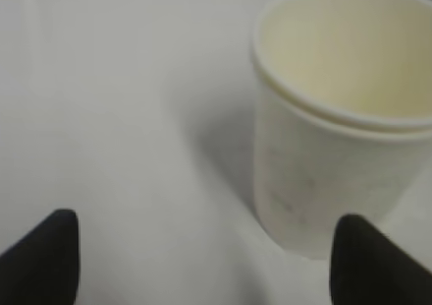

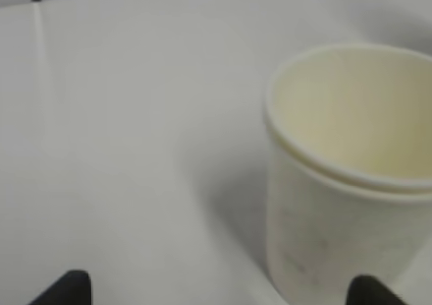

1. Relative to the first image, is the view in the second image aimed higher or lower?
Higher
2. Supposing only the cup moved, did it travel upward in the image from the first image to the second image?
No
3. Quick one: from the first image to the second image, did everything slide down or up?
Down
